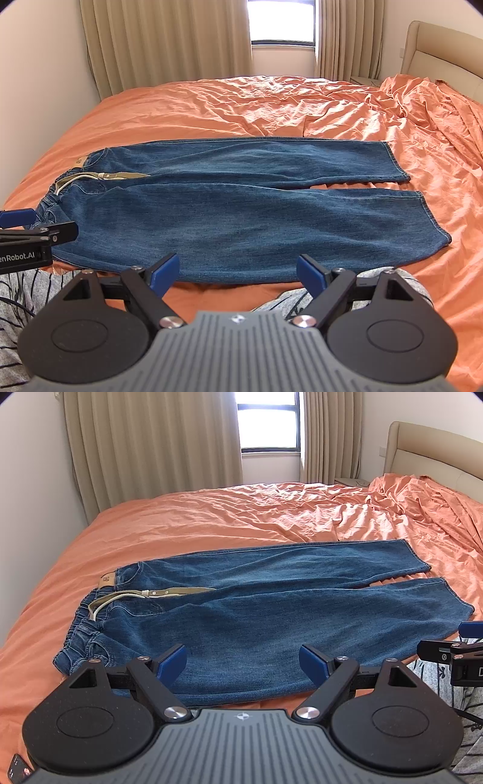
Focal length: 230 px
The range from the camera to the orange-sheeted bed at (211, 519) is 80.6 centimetres.
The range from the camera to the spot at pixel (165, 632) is 38.5 centimetres.
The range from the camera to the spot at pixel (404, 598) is 40.4 centimetres.
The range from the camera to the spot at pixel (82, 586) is 51.0 centimetres.
